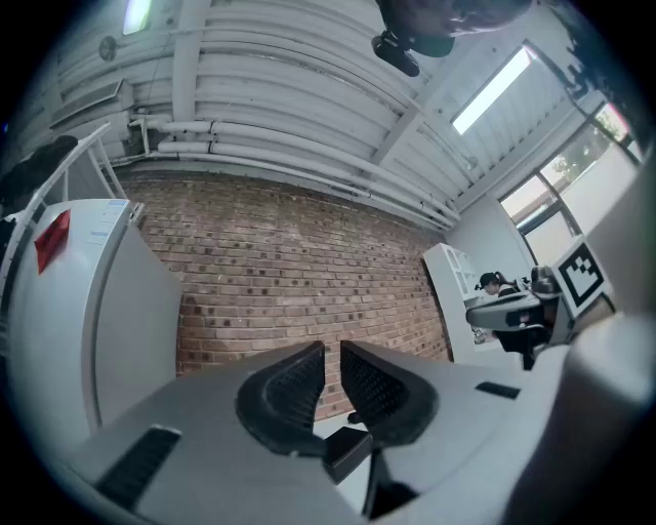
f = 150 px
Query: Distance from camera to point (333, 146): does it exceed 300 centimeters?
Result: No.
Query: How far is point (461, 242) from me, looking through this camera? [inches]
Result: 83.7 inches.
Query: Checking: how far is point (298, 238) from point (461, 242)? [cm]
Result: 267.2 centimeters.
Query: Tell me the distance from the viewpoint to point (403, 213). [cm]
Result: 195.5 centimeters.
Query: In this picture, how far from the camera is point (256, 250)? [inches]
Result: 37.0 inches.
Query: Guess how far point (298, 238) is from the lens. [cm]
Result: 111.8 centimeters.
